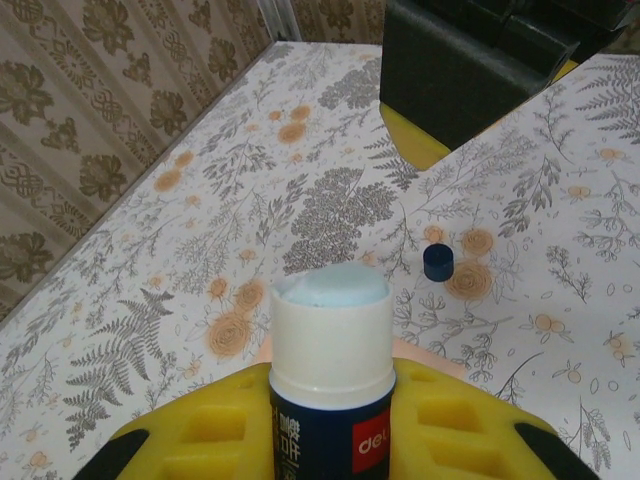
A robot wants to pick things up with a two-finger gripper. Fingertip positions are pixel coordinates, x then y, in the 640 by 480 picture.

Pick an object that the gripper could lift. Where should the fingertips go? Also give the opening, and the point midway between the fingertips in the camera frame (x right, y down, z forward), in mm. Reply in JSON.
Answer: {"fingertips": [[412, 268], [465, 266]], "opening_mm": 45, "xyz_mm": [101, 23, 341]}

